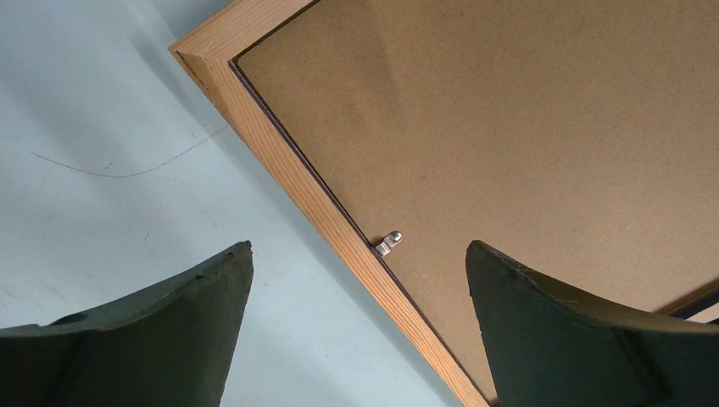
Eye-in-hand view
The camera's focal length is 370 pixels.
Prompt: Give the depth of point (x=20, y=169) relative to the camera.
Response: 0.162 meters

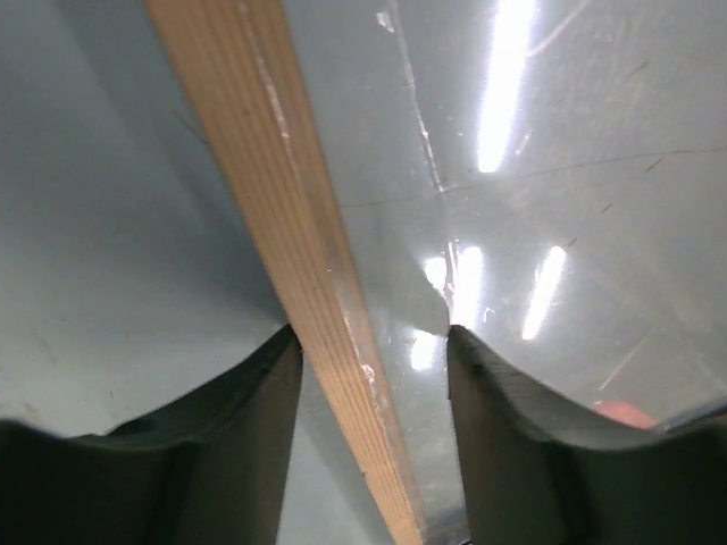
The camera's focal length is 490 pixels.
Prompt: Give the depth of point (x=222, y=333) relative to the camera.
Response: 0.148 meters

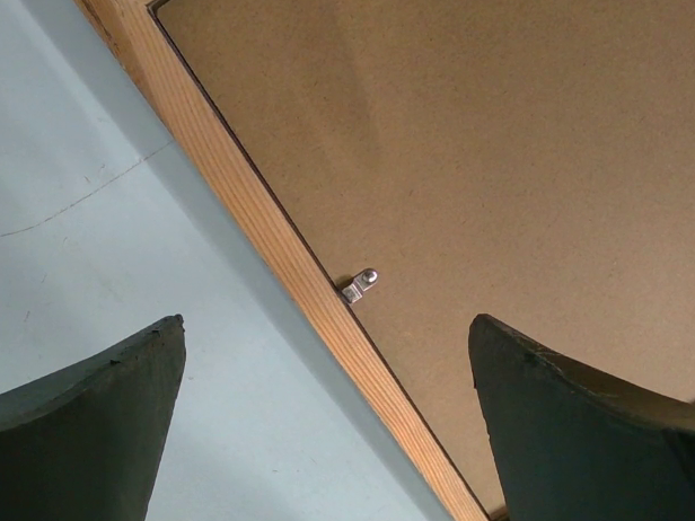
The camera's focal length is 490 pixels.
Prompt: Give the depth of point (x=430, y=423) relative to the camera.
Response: 0.250 meters

